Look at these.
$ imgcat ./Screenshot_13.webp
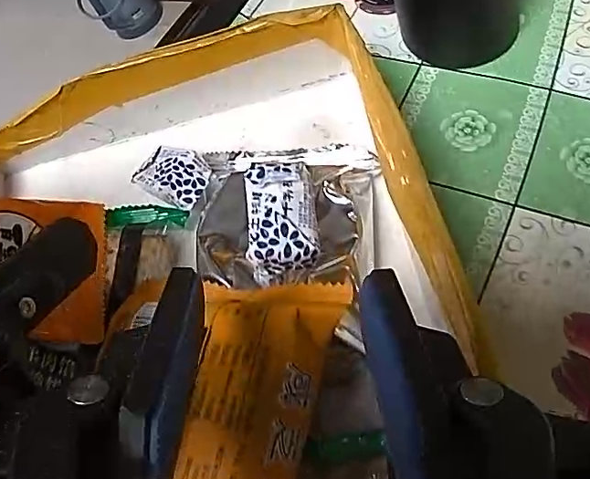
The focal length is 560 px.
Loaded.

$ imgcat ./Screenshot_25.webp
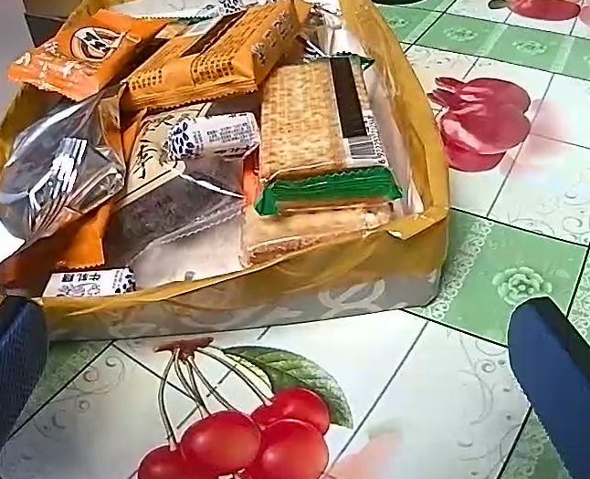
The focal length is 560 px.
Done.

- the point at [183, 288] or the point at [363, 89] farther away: The point at [363, 89]
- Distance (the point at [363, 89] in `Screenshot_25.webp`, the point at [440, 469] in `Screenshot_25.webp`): 154mm
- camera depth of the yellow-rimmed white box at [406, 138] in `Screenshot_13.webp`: 174mm
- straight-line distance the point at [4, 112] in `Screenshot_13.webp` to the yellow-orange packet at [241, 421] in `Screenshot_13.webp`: 1804mm
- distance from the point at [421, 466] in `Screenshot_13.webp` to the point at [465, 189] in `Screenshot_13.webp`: 150mm
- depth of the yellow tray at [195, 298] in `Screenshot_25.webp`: 173mm
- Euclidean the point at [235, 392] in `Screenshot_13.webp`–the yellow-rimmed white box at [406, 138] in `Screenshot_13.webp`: 93mm
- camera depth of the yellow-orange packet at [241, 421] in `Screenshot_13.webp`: 133mm
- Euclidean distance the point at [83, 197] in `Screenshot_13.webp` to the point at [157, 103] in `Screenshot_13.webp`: 55mm
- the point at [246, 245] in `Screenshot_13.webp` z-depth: 185mm
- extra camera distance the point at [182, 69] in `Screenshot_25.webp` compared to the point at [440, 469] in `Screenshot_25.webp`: 84mm
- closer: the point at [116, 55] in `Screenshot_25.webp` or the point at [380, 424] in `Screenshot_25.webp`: The point at [380, 424] in `Screenshot_25.webp`
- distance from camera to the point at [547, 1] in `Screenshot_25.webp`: 378mm
